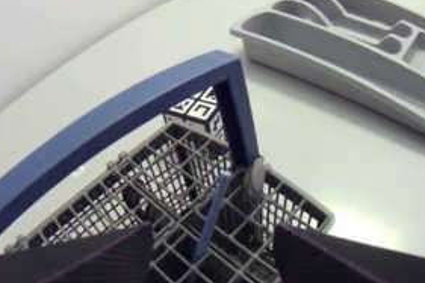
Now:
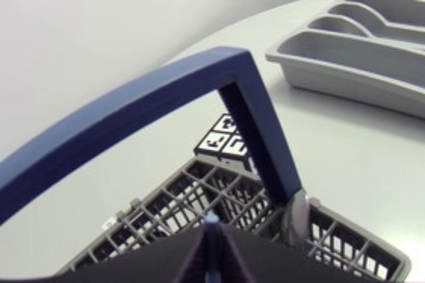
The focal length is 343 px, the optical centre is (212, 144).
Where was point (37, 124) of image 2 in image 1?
[7, 73]
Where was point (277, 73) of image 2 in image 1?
[238, 46]
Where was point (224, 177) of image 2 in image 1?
[196, 139]
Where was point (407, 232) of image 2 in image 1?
[338, 199]
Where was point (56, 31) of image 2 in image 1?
out of view
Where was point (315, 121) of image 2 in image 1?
[269, 95]
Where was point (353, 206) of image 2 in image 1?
[295, 171]
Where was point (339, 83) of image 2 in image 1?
[294, 65]
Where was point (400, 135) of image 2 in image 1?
[342, 118]
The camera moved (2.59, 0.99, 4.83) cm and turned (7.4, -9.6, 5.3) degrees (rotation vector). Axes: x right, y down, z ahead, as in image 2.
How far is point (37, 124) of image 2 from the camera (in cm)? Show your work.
Match in image 1: (7, 73)
Lens distortion: too large to triangulate
Depth by eye ~ 55.3 cm
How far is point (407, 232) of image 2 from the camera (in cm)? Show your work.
Match in image 1: (338, 199)
Lens distortion: too large to triangulate
Depth by eye ~ 25.0 cm
